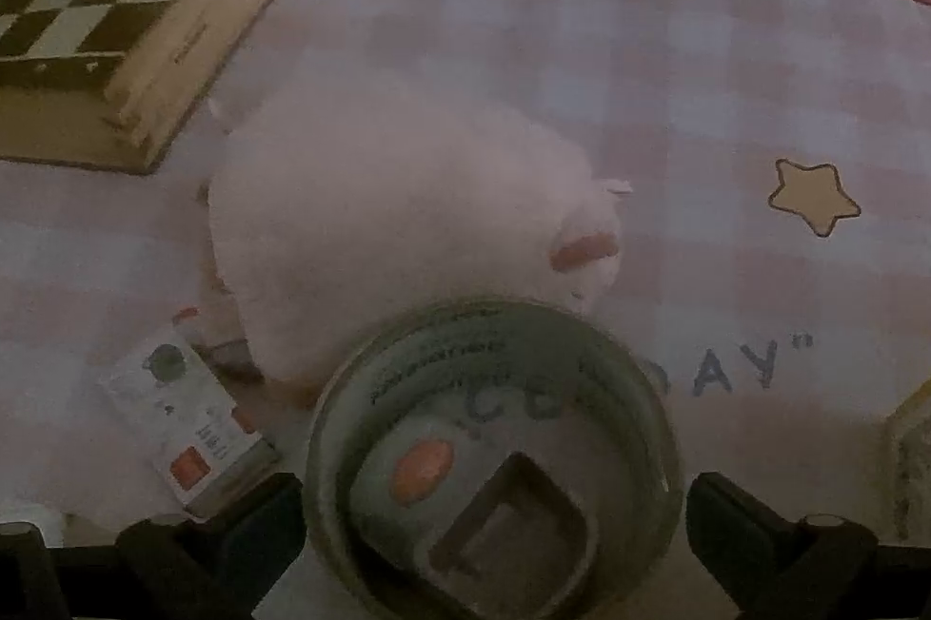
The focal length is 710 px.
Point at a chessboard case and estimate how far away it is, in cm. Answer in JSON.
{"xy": [86, 65], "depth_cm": 21.9}
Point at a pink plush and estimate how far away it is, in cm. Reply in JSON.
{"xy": [361, 203], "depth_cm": 15.9}
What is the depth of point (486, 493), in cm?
14.5
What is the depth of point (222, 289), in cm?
21.7
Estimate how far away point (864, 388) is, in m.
0.20
